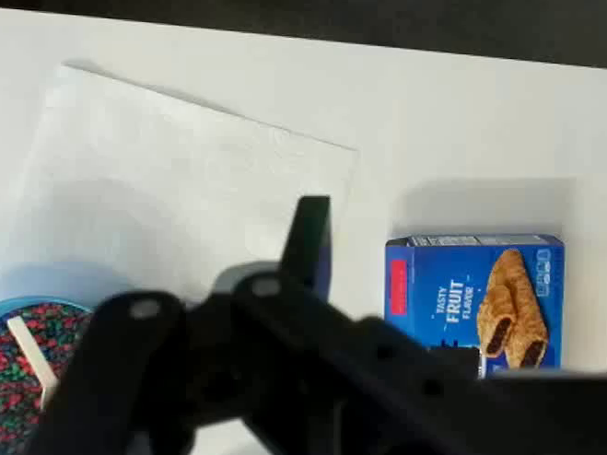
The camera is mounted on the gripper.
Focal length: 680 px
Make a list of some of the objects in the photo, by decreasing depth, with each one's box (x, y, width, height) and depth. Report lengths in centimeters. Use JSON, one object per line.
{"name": "white paper napkin", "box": [10, 66, 344, 235], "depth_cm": 61.8}
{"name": "blue snack box", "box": [384, 235, 181, 142], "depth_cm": 61.7}
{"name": "white spoon", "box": [6, 316, 52, 95], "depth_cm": 58.2}

